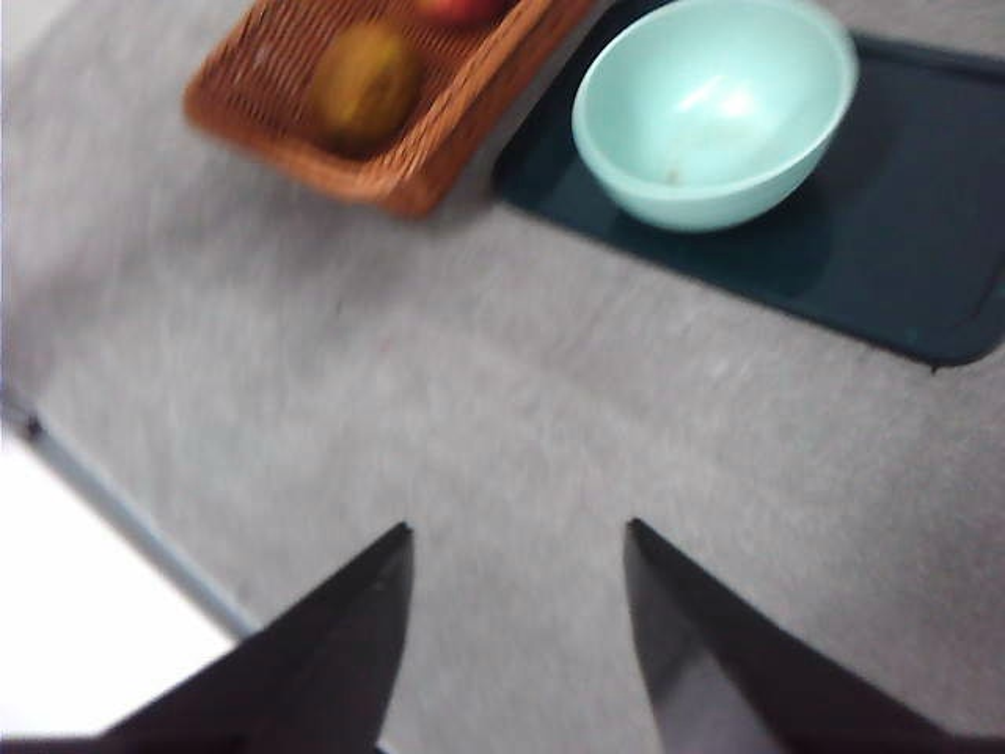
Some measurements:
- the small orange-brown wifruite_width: 8.0 centimetres
